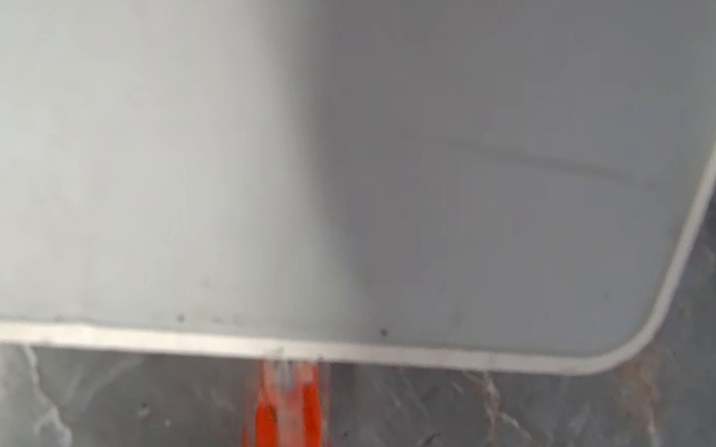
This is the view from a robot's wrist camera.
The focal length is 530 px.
1. Who's closer to the camera, pixel <351, 372> or pixel <29, 250>? Answer in JSON.
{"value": "pixel <29, 250>"}
2. Please report the distance between the lens and pixel <354, 56>. Measure in m. Round it. Answer in JSON.
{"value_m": 0.06}
3. From where this photo was taken, how far away is pixel <377, 369>? Measure in m. Round it. Answer in JSON.
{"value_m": 0.09}
4. What is the Euclidean distance between pixel <377, 369> and pixel <354, 56>? Measure in m. Round it. Answer in JSON.
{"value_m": 0.05}
5. What's the distance from my viewpoint to pixel <679, 228>? Measure in m. Round it. Answer in JSON.
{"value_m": 0.09}
6. Could you estimate how far pixel <152, 189> is from the camera? Measure in m. Round it. Answer in JSON.
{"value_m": 0.05}
